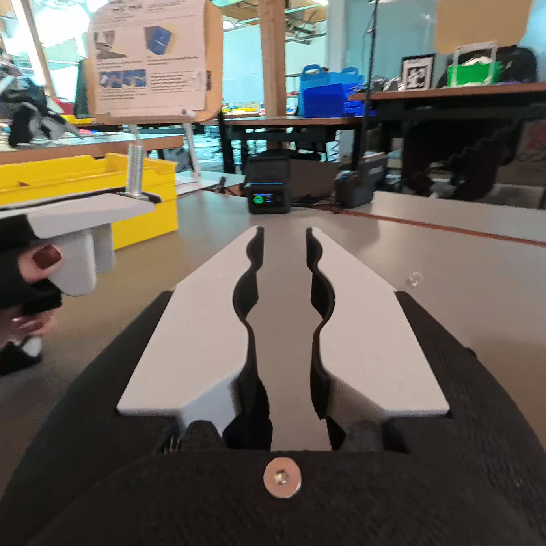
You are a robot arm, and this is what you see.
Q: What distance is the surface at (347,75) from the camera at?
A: 208.7 centimetres
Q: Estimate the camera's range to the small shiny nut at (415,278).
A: 33.3 centimetres
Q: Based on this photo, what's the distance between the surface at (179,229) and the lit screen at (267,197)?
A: 15.4 centimetres
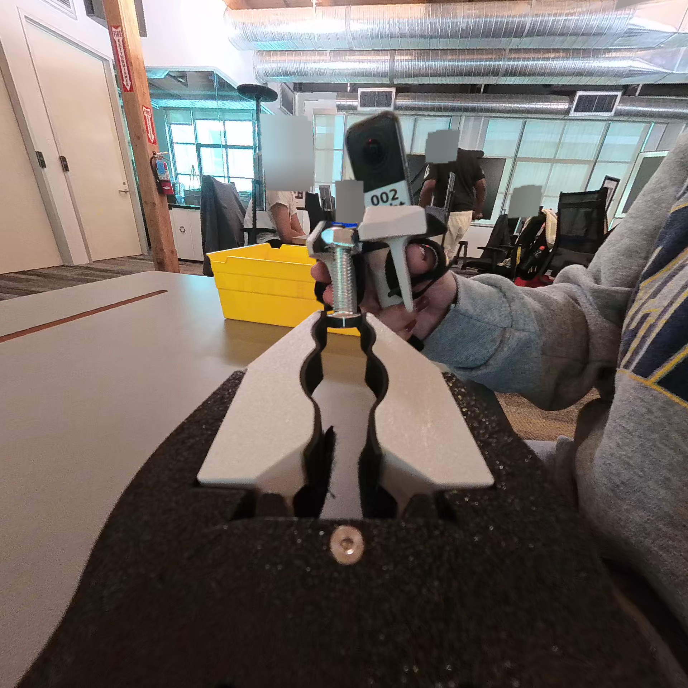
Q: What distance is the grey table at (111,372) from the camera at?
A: 30.6 centimetres
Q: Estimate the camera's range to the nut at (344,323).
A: 13.0 centimetres
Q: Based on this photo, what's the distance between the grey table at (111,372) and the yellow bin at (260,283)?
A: 21.0 centimetres
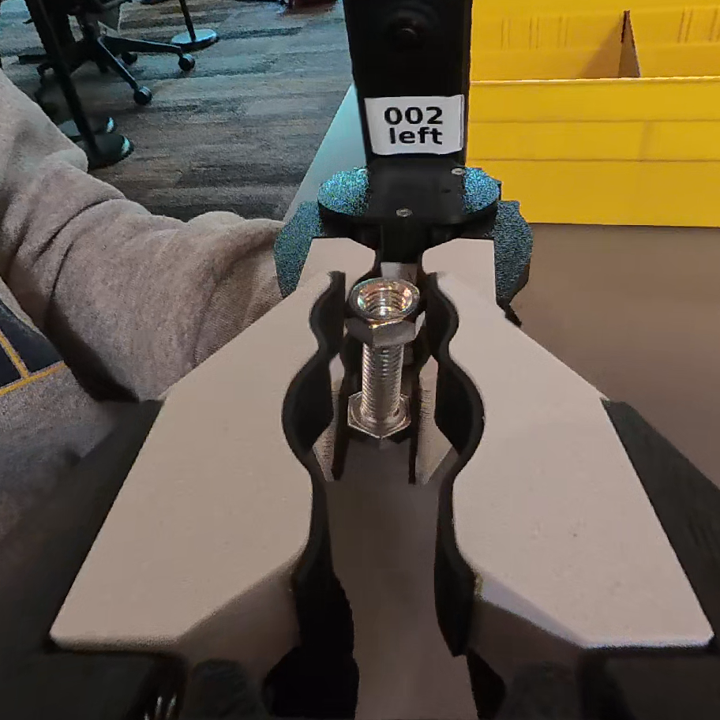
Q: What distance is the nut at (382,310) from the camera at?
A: 14.0 centimetres
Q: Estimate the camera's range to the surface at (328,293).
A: 12.4 centimetres
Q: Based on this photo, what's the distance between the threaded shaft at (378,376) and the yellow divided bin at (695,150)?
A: 30.5 centimetres
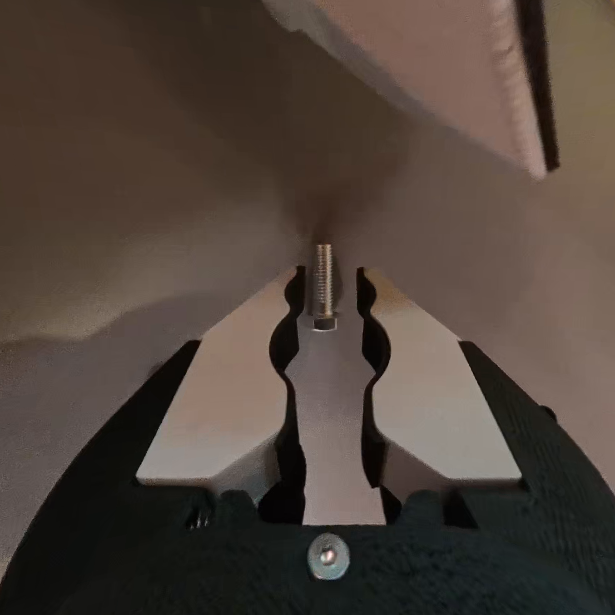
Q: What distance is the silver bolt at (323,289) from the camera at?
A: 16.0 centimetres
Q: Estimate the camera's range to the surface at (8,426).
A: 17.7 centimetres
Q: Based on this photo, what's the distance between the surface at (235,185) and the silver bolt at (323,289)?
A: 5.7 centimetres
